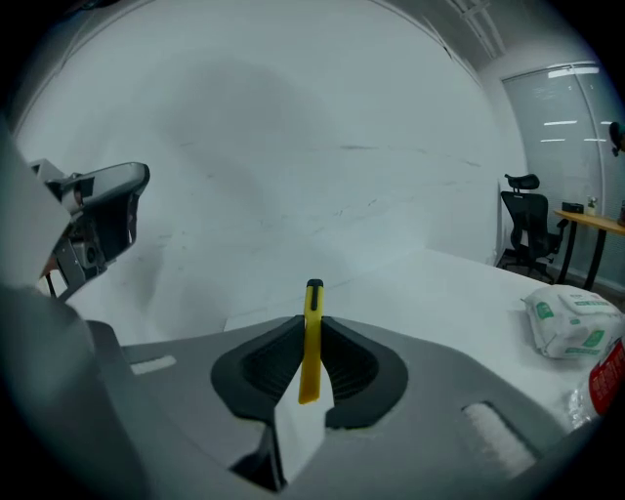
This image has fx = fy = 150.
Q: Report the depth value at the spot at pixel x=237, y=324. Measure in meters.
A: 0.287 m.
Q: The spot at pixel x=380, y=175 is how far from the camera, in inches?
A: 12.7 in.
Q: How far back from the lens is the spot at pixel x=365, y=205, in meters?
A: 0.328 m.
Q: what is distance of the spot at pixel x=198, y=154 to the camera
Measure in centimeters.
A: 20.5 cm.
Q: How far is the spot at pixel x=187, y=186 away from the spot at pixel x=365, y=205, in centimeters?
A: 37.3 cm.
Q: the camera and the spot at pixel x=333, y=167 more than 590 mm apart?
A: No.
